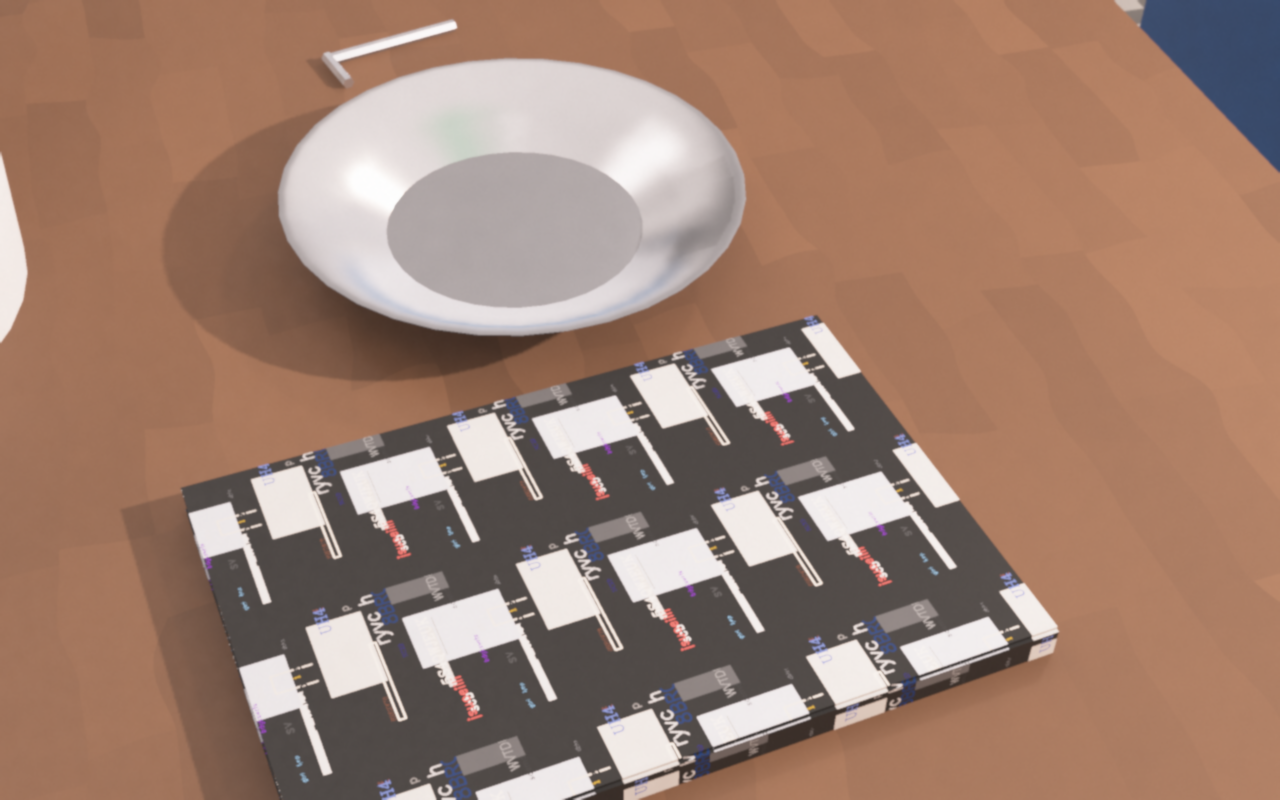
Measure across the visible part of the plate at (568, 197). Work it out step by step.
True span ≈ 15.5 cm
Edge pixels: (278, 197), (745, 197)
Span in the image = 745 − 278 = 467 px
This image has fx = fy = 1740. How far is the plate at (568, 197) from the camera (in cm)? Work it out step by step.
Distance = focal length × true span / span in the image = 1740 × 15.5 / 467 = 57.8 cm
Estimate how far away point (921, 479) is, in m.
0.50
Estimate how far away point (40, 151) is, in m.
0.63
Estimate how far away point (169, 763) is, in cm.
43.8
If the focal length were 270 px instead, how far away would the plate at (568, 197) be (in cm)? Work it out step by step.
Distance = focal length × true span / span in the image = 270 × 15.5 / 467 = 9.0 cm
